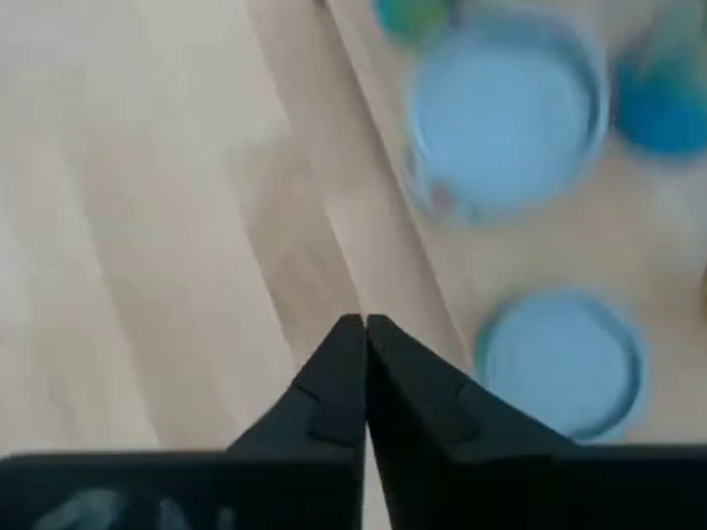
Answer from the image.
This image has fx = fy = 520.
1. What is the distance between the camera and the spot at pixel x=540, y=0? Roughly is fine.
I'd estimate 24 centimetres.
2. How much distance separates the camera from the spot at pixel x=502, y=119? Roughly is fine.
I'd say 17 centimetres.
3. How far away does the spot at pixel x=206, y=281 sit from the point where this was shot? Roughly is fine.
30 centimetres from the camera.
4. Find the distance between the spot at pixel x=188, y=405 and the spot at pixel x=680, y=313. Roughly is fine.
Around 25 centimetres, point to point.
